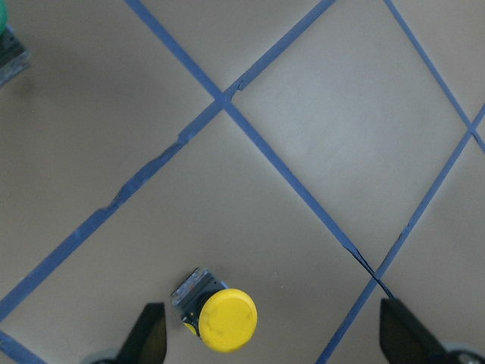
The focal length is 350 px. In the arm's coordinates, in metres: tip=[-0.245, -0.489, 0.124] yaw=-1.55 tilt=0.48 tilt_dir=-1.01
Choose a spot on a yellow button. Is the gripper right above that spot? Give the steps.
Yellow button: pixel (228, 318)
Where the gripper would land: (193, 275)
Error right in the image ≈ 0.005 m
Error up in the image ≈ -0.019 m
Image right, in the arm's axes = (cos(yaw), sin(yaw)) = (cos(-1.55), sin(-1.55)) = (0.021, -1.000)
Image up, in the arm's axes = (-sin(yaw), cos(yaw)) = (1.000, 0.021)
Move = error right × image right + error up × image up = 0.005 × (0.021, -1.000) + (-0.019) × (1.000, 0.021) = (-0.019, -0.005) m
Target = tip + move = (-0.245, -0.489) + (-0.019, -0.005) = (-0.264, -0.494) m
Distance to move = √((-0.019)² + (-0.005)²) = 0.01965 m
Lined up (within 0.02 m)? 0.01965 < 0.02, so yes
